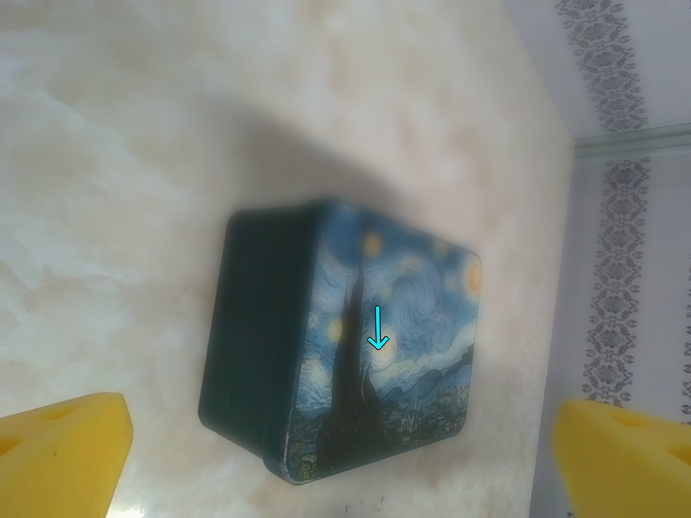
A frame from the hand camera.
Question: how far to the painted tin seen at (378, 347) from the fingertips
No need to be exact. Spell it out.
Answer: Thirteen centimetres

